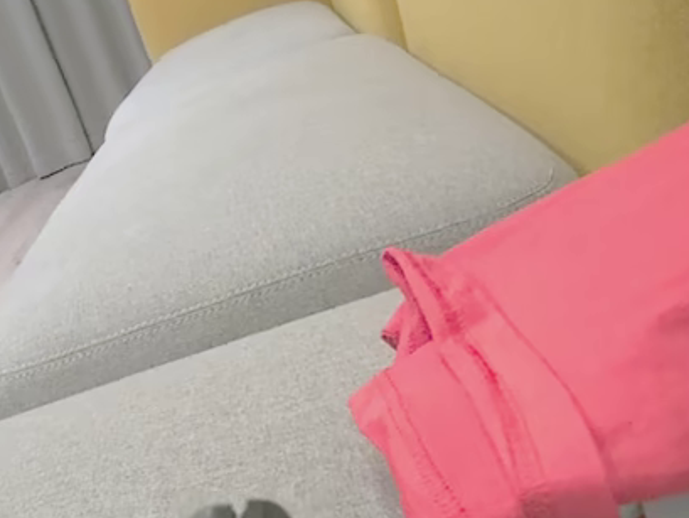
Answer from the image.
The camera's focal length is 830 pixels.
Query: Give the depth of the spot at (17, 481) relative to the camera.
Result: 13.9 in
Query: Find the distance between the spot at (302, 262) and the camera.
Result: 25.7 in
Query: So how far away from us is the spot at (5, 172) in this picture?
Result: 151.6 in
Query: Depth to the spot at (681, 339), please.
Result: 8.1 in
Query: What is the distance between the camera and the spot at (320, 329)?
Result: 17.1 in
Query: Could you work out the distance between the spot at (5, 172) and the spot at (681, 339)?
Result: 158.2 in
